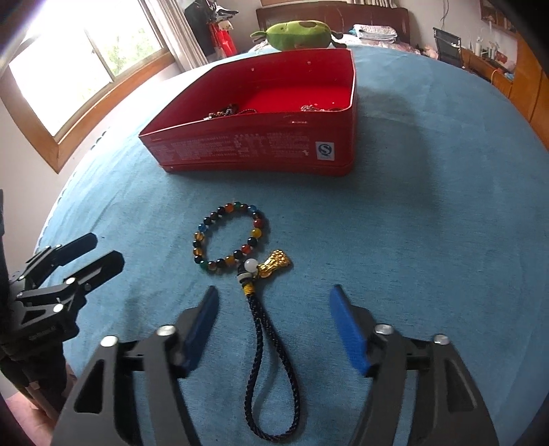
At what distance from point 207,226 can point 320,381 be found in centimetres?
16.1

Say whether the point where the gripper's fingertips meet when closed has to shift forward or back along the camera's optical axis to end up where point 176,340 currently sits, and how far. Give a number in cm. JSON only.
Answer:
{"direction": "back", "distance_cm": 5.9}

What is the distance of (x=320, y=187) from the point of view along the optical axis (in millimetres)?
184

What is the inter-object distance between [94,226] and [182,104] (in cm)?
24.3

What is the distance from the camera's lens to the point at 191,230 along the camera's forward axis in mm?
195

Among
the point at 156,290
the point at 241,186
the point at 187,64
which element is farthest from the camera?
the point at 187,64

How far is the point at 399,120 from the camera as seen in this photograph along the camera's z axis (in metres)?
0.206

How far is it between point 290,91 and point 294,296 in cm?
31.9

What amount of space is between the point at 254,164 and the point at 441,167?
199 mm

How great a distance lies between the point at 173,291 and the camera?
0.169 meters

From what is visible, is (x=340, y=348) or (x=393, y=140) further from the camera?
(x=393, y=140)

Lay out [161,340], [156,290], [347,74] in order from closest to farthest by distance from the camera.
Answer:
[161,340] → [156,290] → [347,74]

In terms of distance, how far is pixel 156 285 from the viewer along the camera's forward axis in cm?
17.5

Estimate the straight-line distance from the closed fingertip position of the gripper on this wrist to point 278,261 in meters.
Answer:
0.033

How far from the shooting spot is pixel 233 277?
0.535 ft

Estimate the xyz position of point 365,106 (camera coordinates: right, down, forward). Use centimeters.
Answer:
(12.6, -17.6, 23.2)

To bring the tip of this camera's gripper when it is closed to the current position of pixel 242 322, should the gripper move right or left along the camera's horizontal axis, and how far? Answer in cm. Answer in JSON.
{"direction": "left", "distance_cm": 2.4}

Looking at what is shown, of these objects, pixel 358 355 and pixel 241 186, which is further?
pixel 241 186

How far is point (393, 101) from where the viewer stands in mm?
229

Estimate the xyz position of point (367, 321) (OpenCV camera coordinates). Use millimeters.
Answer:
(40, 37, 79)

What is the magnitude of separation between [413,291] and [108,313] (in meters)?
0.298

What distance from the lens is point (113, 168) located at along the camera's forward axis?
1.087ft

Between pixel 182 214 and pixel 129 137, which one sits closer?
pixel 182 214

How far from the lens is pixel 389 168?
17.6 cm

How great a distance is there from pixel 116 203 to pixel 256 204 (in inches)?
9.50

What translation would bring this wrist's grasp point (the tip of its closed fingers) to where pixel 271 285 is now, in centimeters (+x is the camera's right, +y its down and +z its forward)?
(-0.3, 0.2, 2.3)

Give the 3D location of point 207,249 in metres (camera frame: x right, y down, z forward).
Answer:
(-0.059, 0.014, 0.180)
